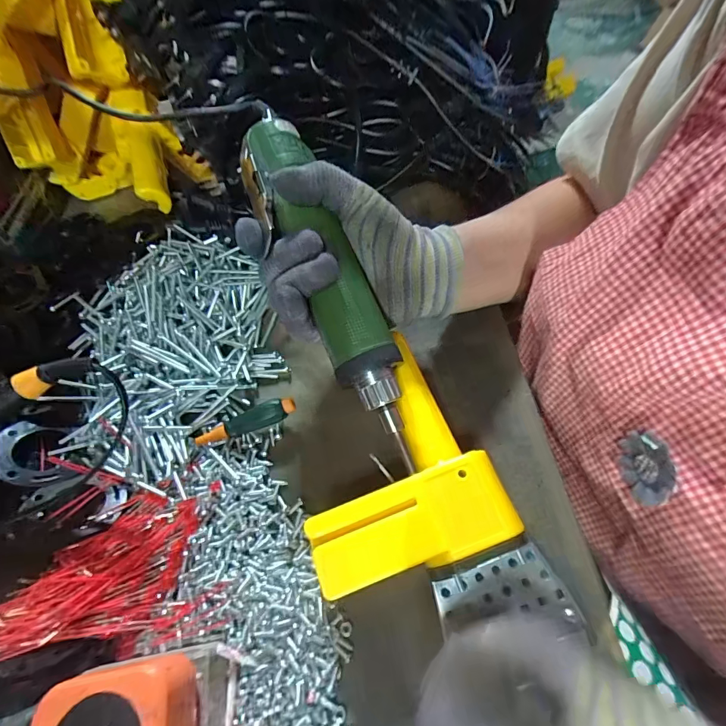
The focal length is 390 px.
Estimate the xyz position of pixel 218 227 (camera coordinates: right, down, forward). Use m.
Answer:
(-0.142, -0.134, 0.380)

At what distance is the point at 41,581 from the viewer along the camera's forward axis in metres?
0.218

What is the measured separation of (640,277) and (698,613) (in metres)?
0.168

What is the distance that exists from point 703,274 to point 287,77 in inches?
13.15

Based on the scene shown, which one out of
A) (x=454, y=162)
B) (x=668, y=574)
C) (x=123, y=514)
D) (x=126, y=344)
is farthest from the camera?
(x=454, y=162)

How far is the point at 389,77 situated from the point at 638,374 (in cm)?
32.9

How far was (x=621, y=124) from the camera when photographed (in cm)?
25.3

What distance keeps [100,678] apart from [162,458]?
13.6 cm

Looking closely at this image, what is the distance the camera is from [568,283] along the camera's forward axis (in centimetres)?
24.4

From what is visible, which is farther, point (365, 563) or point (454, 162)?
point (454, 162)

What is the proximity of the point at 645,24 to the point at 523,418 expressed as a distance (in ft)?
7.311

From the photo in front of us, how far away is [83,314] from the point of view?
0.334m

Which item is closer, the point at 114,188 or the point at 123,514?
the point at 123,514

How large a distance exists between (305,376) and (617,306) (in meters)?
0.217

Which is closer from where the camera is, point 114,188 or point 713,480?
point 713,480

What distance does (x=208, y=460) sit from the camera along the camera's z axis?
280mm

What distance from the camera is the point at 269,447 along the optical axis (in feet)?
0.940

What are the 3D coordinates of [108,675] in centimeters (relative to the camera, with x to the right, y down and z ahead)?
(-11.1, 13.6, 16.8)

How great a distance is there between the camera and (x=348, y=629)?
0.222 meters

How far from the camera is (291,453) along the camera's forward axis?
0.283 m

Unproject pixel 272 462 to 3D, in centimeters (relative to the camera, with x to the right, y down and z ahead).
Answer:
(-6.5, 7.2, 28.0)

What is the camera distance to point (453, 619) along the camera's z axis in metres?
0.200

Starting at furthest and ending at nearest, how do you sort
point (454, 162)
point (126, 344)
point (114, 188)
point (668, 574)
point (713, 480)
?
point (114, 188)
point (454, 162)
point (126, 344)
point (668, 574)
point (713, 480)
